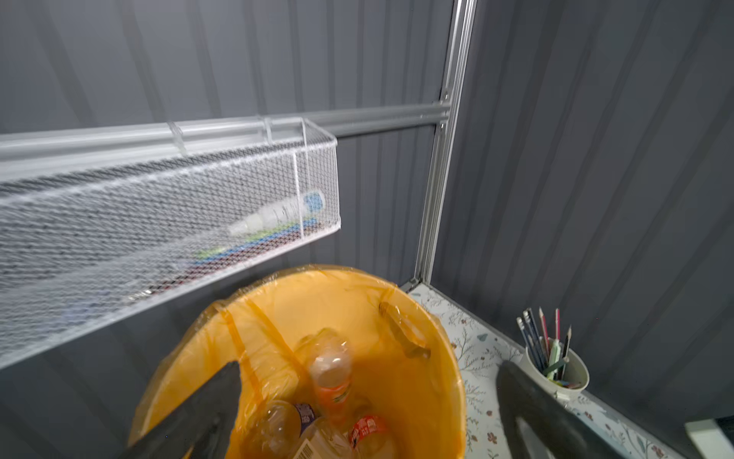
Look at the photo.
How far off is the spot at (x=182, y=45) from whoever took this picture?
Roughly 268 mm.
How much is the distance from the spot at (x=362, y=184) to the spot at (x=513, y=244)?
Around 365 mm, point to point.
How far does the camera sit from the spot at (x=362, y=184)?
522 mm from the camera.
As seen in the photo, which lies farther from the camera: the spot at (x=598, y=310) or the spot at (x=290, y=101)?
My answer is the spot at (x=598, y=310).
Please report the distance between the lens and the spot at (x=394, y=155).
Looks like 551 mm.
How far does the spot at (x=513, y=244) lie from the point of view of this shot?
Its depth is about 584 mm.
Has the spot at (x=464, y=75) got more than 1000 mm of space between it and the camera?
no
